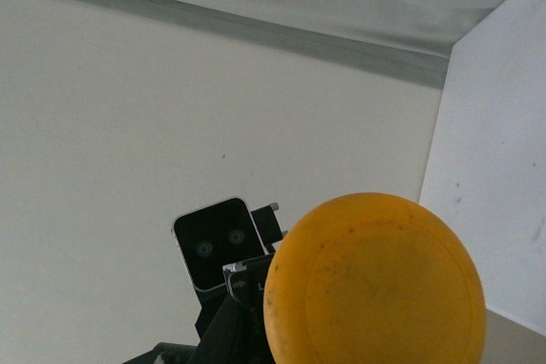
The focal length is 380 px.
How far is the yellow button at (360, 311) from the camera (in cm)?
6.6
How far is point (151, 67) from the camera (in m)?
0.755
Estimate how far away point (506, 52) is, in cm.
58.0
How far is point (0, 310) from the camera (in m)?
0.778
